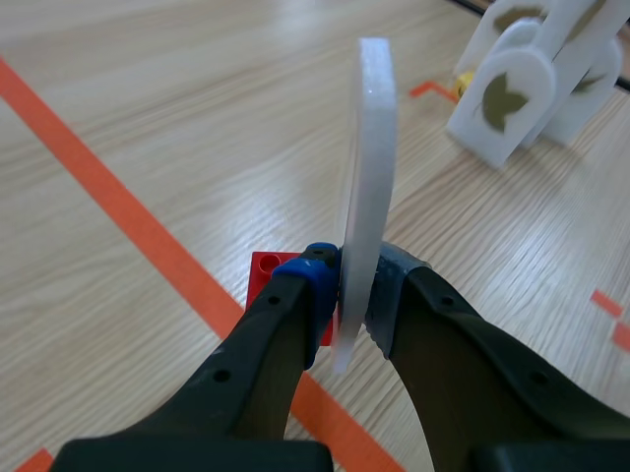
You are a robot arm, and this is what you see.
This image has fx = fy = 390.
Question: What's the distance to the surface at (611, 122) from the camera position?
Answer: 0.421 m.

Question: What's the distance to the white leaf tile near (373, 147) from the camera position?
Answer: 0.098 m.

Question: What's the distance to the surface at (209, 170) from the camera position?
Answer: 0.268 m.

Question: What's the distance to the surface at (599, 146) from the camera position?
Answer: 0.386 m.

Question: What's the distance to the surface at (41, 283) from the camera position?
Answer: 0.198 m.

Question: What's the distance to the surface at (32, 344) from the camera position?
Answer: 0.180 m.

